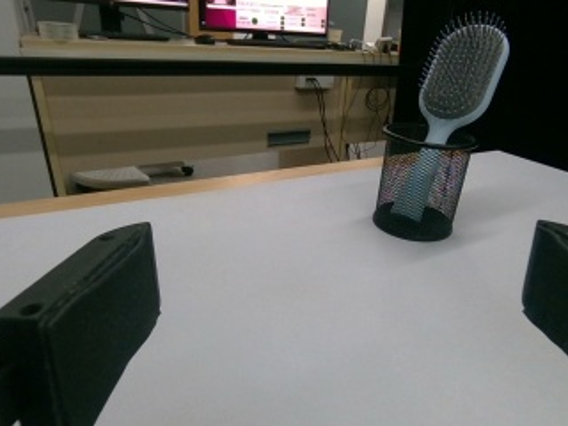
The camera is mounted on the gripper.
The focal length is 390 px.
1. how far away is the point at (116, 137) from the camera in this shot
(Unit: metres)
1.369 metres
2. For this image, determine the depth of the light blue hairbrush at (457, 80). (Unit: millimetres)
369 millimetres
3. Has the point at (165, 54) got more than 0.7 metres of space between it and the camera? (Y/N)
Y
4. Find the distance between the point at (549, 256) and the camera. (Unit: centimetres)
8.1 centimetres
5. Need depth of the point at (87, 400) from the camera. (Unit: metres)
0.066 metres
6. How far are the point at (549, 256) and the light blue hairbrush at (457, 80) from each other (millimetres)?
339 millimetres
